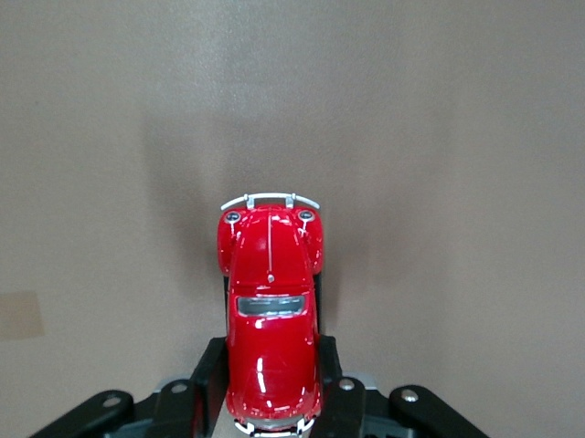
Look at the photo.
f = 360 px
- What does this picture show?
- It shows a shiny red toy car between the black jaws of my gripper, above a plain greyish surface.
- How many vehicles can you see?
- Just one
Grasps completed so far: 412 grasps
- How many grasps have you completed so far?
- I have completed 412 grasps so far.
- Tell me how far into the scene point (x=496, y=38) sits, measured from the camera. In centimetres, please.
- 15.9 centimetres
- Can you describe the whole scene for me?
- A glossy red toy car with silver bumpers sits between my two black gripper fingers. Behind it is a plain greyish-beige surface with soft shadows, and a small tan patch is visible near the left edge.
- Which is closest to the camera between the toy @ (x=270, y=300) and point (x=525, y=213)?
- the toy @ (x=270, y=300)
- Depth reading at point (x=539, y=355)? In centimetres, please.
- 18.1 centimetres
